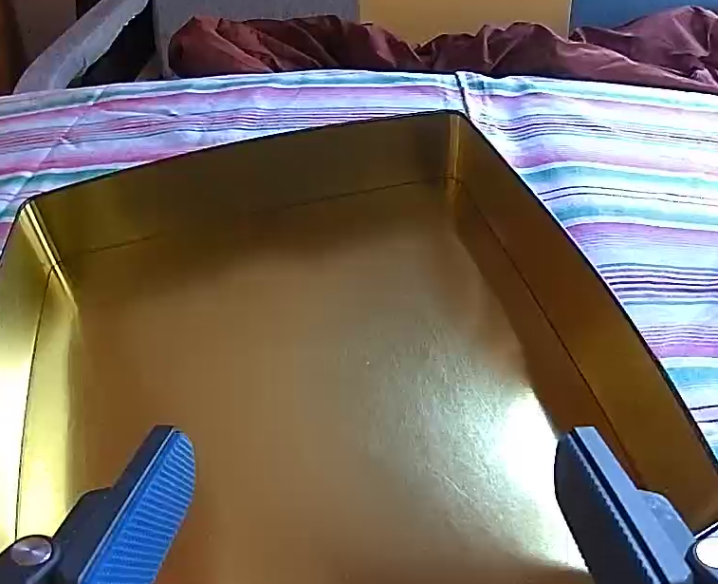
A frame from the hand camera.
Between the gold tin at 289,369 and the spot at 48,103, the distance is 43.4 centimeters.
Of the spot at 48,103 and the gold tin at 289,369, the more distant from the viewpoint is the spot at 48,103.
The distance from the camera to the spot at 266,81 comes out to 50.0 centimeters.
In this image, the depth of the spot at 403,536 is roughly 21.6 centimeters.
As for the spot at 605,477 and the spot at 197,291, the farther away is the spot at 197,291.
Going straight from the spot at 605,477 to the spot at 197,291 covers 26.3 centimeters.
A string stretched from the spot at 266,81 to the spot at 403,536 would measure 41.6 centimeters.
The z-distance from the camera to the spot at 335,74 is 50.6 centimeters.
